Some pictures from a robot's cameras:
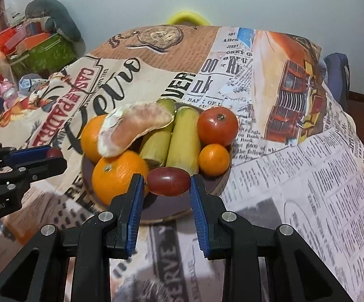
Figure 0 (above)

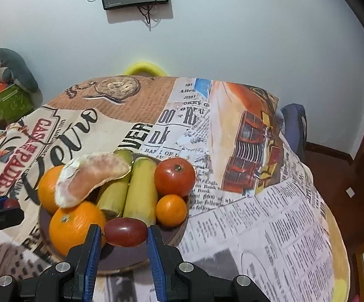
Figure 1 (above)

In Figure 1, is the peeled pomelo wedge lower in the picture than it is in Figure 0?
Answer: yes
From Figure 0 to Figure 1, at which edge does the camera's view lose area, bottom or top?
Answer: bottom
